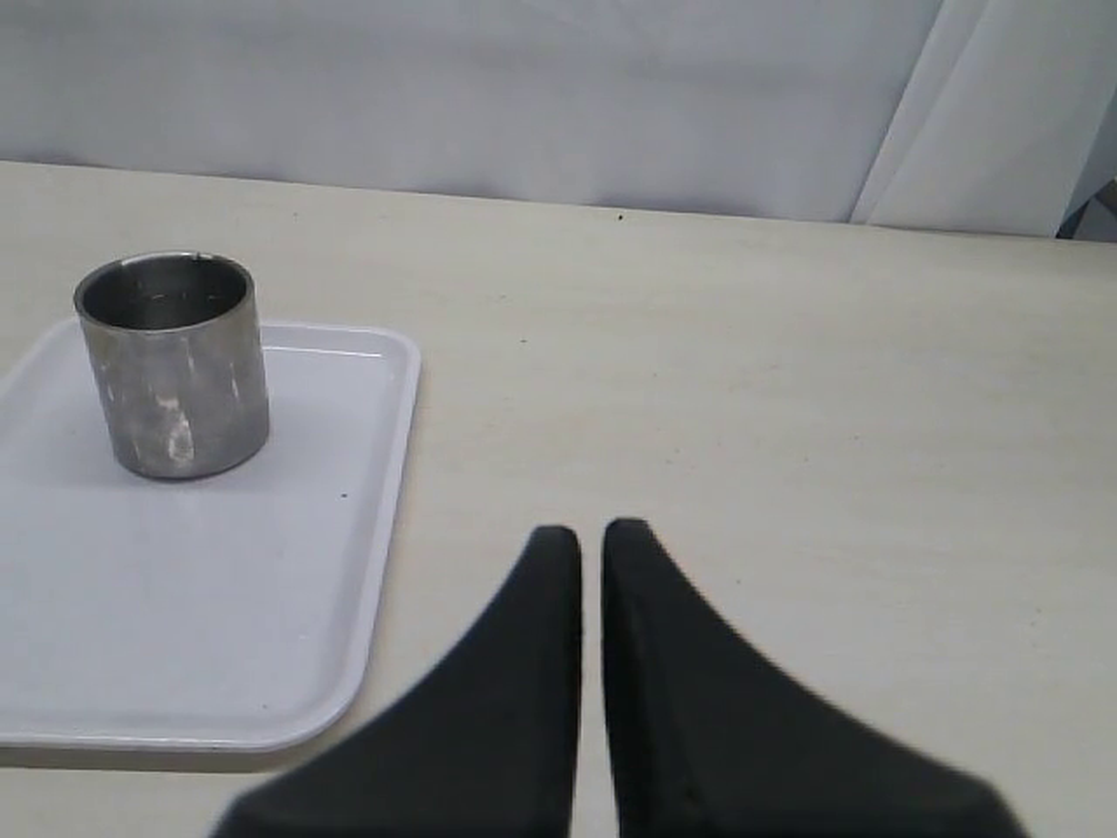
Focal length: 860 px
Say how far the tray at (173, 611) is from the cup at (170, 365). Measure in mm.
about 104 mm
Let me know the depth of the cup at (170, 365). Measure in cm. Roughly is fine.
about 37 cm
